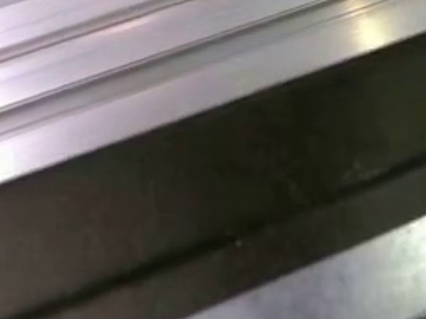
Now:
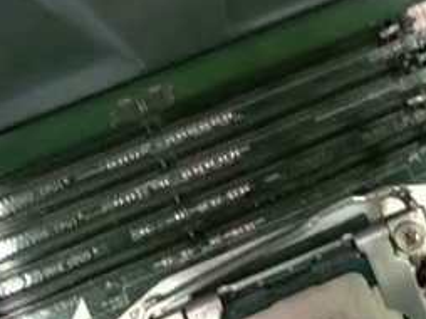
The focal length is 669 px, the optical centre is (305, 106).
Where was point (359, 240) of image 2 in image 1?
out of view
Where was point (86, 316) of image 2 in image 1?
out of view
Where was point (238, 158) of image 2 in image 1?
hidden
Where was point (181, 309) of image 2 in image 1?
out of view
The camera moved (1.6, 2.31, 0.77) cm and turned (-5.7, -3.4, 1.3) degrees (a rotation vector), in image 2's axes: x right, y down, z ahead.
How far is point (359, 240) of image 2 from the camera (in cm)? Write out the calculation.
Match in image 1: out of view, so can't triangulate
Estimated depth ≈ 18.2 cm
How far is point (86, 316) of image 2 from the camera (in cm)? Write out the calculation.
Match in image 1: out of view, so can't triangulate
Estimated depth ≈ 17.8 cm
